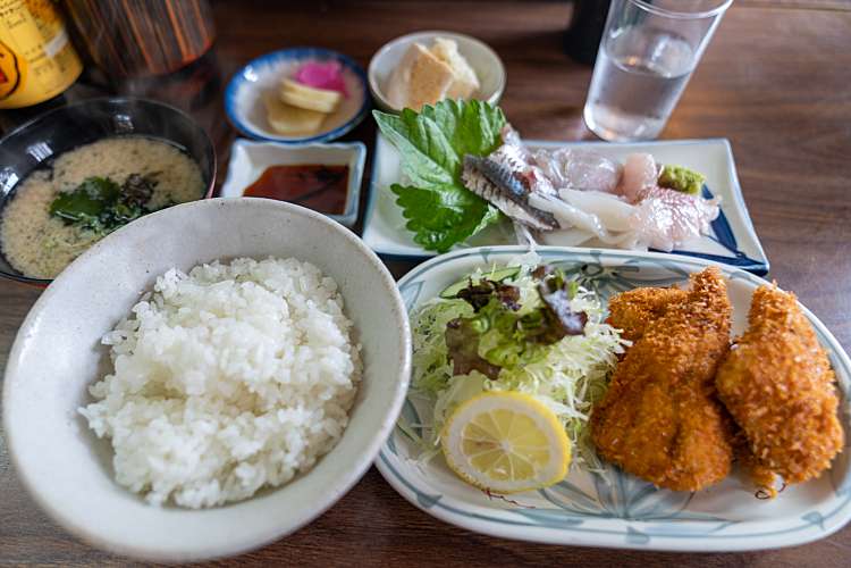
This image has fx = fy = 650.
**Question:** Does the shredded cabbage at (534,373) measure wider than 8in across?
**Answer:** no

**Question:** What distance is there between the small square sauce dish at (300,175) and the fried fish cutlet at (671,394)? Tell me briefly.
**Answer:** 9.5in or so.

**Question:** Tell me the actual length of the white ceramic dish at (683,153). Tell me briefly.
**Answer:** Estimated 8.2in.

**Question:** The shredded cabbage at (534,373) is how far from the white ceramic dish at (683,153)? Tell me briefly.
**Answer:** That's roughly 7.8in.

